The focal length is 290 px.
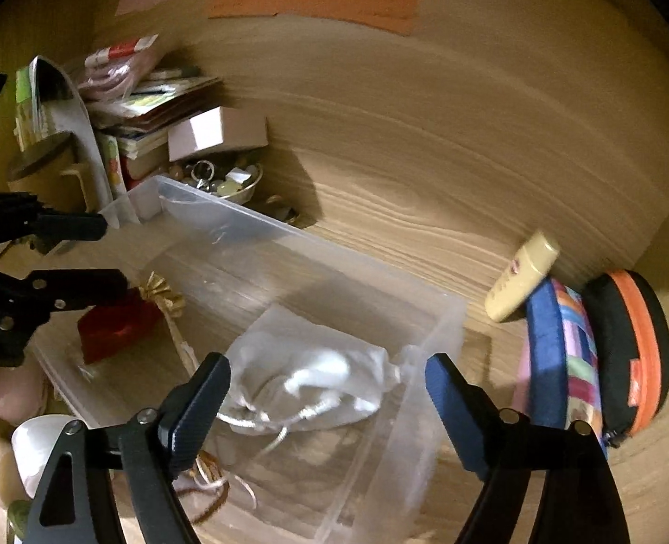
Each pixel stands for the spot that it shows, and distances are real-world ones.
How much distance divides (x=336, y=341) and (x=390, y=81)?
0.21 m

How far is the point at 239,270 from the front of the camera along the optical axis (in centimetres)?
23.6

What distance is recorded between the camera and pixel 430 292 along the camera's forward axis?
0.16 meters

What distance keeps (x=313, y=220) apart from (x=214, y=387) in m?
0.24

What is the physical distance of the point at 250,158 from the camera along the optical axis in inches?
10.22

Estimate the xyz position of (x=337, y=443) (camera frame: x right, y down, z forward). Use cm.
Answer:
(0.3, 10.7, 15.7)

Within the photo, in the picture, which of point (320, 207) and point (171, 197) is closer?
point (171, 197)

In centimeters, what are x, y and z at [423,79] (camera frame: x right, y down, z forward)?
(7.3, -15.6, 18.6)

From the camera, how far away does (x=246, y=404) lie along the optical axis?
119mm

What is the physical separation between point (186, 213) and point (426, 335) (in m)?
0.21

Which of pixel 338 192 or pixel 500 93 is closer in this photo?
pixel 500 93

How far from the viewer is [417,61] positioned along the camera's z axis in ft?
0.58

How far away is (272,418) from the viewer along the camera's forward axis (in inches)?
4.58

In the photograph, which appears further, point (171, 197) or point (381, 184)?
point (381, 184)

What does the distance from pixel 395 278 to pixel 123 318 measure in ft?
0.61

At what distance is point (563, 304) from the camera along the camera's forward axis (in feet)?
0.63

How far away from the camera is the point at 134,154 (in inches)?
7.68

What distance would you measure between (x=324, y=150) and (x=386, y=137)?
6.1cm

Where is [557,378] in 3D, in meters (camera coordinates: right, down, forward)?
(0.162, 0.075, 0.150)

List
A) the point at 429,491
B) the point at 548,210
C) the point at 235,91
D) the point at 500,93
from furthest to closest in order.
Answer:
the point at 235,91 → the point at 548,210 → the point at 500,93 → the point at 429,491

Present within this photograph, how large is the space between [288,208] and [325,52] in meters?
0.16

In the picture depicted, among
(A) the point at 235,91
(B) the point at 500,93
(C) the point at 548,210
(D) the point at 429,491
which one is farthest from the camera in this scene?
(A) the point at 235,91

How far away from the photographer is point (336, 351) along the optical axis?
139mm
